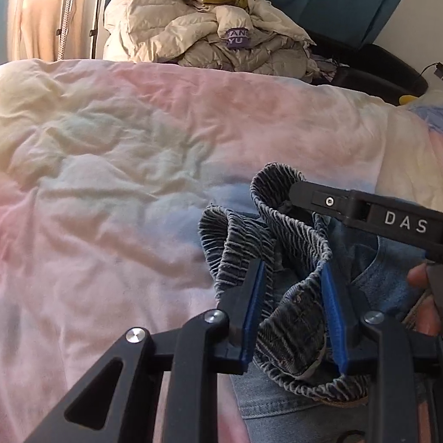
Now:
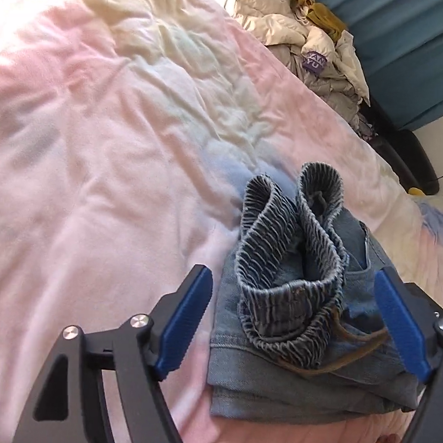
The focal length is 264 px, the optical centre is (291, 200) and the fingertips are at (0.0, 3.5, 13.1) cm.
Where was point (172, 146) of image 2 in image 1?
[111, 243]
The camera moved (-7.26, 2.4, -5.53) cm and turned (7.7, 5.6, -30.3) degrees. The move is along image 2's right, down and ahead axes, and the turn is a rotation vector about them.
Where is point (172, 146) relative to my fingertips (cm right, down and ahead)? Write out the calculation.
Match in image 1: (111, 243)
Lens distortion: too large to triangulate
Depth by eye ≈ 23.7 cm
Right of the camera ≈ -11.7 cm
Down from the camera ≈ -5.3 cm
From the fingertips = (right, down, depth) − fingertips = (-11.7, -5.3, 23.7) − (0.0, 3.5, 13.1) = (-11.7, -8.8, 10.6) cm
Is that point where the fingertips would close? no
